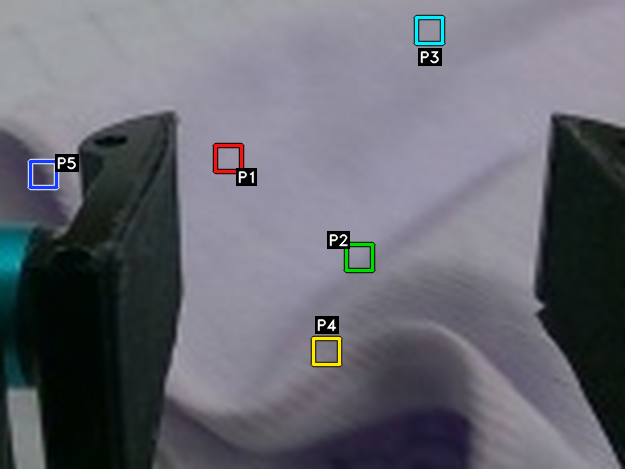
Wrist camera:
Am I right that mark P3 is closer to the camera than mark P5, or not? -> Nope
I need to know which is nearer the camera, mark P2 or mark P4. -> mark P4
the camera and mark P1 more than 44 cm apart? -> Nope
